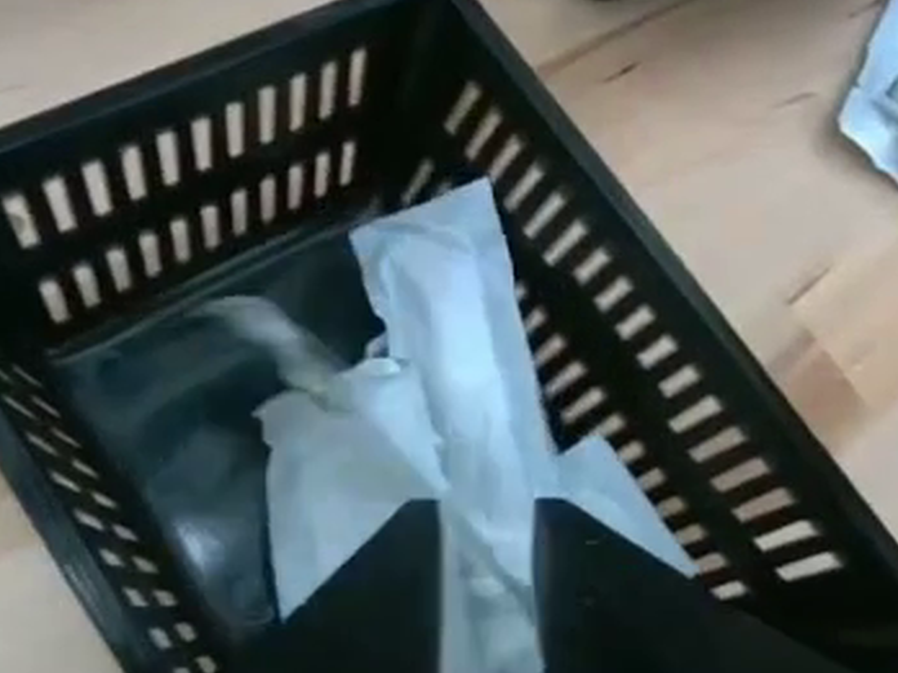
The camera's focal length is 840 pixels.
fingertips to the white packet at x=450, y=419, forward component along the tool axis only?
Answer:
approximately 0.058 m
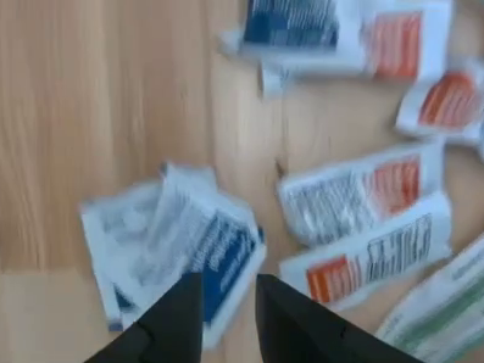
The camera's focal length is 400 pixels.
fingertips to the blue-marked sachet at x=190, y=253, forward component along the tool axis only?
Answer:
approximately 0.029 m
